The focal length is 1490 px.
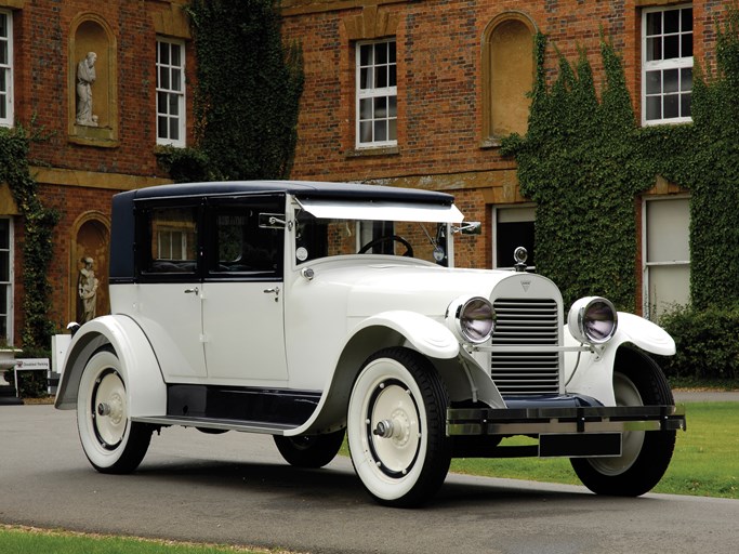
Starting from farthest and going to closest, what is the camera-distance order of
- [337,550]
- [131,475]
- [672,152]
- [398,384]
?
[672,152] → [131,475] → [398,384] → [337,550]

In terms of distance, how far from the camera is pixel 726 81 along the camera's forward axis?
23547mm

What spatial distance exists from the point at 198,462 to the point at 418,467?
13.0 ft

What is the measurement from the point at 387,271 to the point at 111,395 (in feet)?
8.44

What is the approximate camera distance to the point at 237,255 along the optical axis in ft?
34.2

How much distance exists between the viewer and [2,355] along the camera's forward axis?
72.4ft

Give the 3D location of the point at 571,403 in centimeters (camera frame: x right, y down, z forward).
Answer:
(125, 78, 919)

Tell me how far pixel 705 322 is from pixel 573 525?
1571 cm

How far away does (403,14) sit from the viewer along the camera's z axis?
26.8 m

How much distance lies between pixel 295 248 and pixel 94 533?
2.77 metres

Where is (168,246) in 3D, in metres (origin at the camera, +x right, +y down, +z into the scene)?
(-1.52, -0.23, 11.28)

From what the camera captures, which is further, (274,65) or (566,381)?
(274,65)

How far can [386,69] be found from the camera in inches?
1074

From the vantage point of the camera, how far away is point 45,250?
79.6 ft

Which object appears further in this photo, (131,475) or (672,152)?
(672,152)

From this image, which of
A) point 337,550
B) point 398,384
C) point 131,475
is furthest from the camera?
point 131,475

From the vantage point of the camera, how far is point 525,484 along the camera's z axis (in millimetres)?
10836

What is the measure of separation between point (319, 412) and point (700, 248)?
15.3 m

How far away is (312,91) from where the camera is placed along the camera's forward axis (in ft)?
91.0

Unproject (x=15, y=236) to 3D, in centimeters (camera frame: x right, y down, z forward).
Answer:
(-571, -65, 2408)

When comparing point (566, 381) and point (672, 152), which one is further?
point (672, 152)

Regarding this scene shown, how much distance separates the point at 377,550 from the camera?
23.7 ft

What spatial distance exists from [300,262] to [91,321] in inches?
89.4
